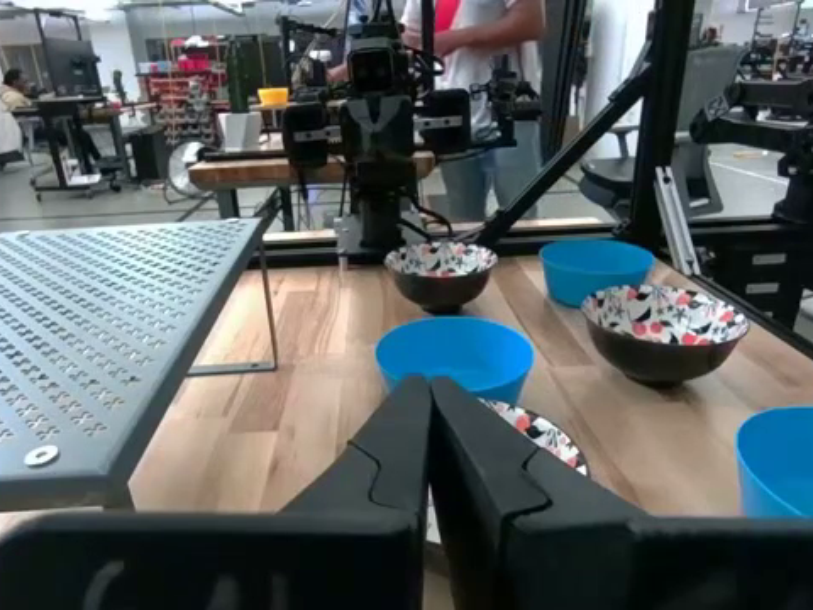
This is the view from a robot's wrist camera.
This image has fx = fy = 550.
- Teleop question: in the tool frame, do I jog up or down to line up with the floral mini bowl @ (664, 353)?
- It's down.
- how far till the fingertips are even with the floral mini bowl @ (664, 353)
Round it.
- 27 cm more.
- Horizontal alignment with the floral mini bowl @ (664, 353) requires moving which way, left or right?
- Right, I think.
